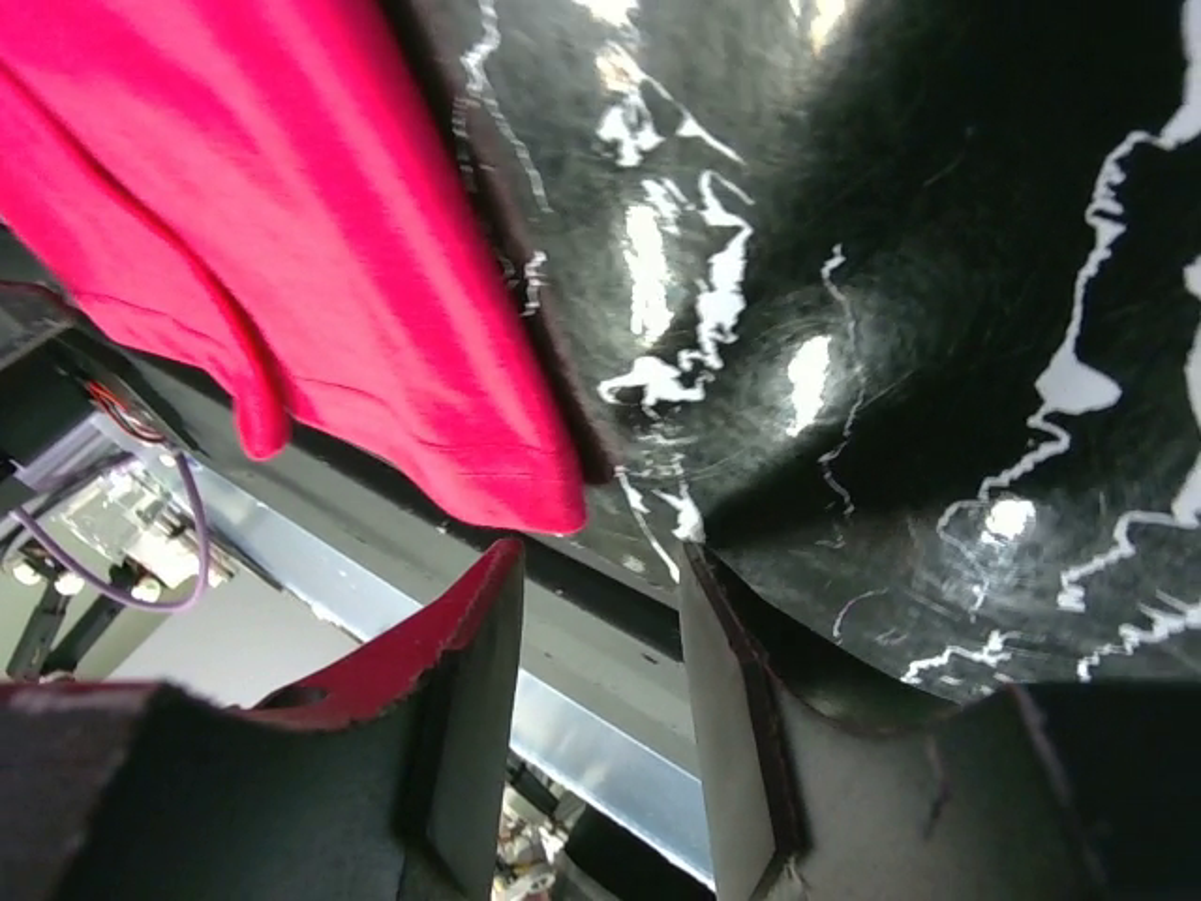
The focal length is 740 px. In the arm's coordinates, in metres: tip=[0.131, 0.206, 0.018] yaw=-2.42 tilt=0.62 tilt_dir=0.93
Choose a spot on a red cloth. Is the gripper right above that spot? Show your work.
Red cloth: at (228, 169)
Spot straight below the gripper: (633, 509)
Offset right in the image ≈ -0.080 m
Offset up in the image ≈ 0.057 m
Image right, in the arm's axes = (cos(yaw), sin(yaw)) = (cos(-2.42), sin(-2.42)) = (-0.751, -0.661)
Image up, in the arm's axes = (-sin(yaw), cos(yaw)) = (0.661, -0.751)
Move = offset right · image right + offset up · image up = -0.080 · (-0.751, -0.661) + 0.057 · (0.661, -0.751) = (0.098, 0.010) m
New position = tip + move = (0.131, 0.206) + (0.098, 0.010) = (0.229, 0.216) m
Distance to move = √(0.098² + 0.010²) = 0.099 m
Lined up (within 0.02 m)? 0.099 ≥ 0.02, so no
